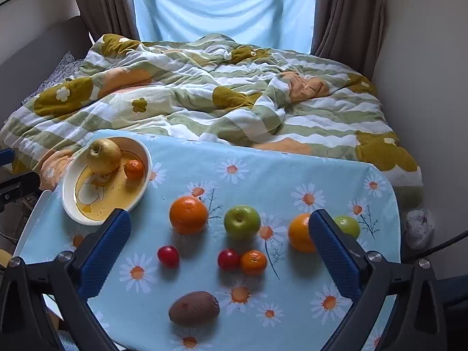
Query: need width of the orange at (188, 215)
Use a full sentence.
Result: The orange at (188, 215) measures 2.2 in across.
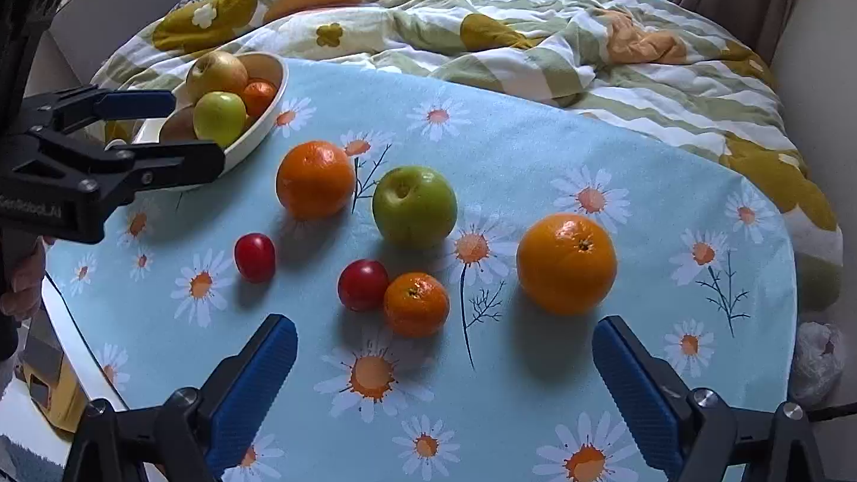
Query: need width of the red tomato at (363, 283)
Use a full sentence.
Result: The red tomato at (363, 283) measures 1.2 in across.
